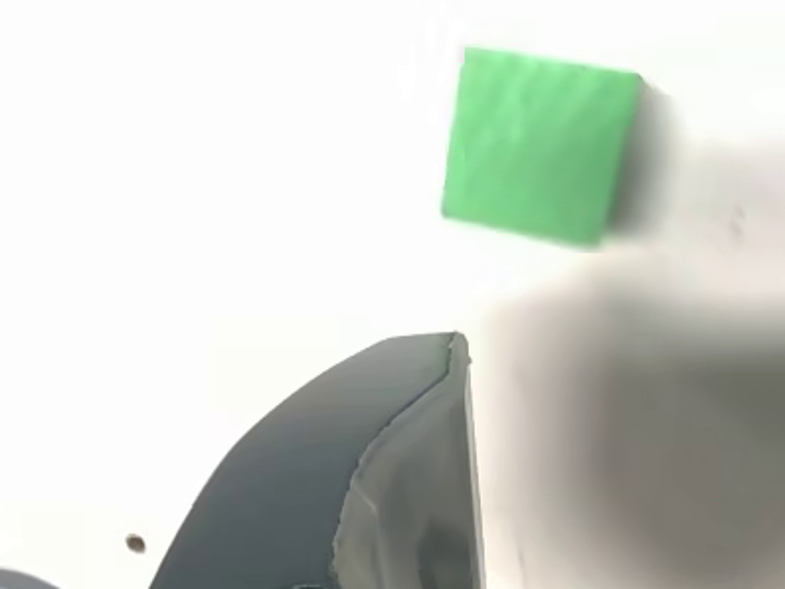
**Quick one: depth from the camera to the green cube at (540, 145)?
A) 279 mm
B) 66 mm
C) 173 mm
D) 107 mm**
C

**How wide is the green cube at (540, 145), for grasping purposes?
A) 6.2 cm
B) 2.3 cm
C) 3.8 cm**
C

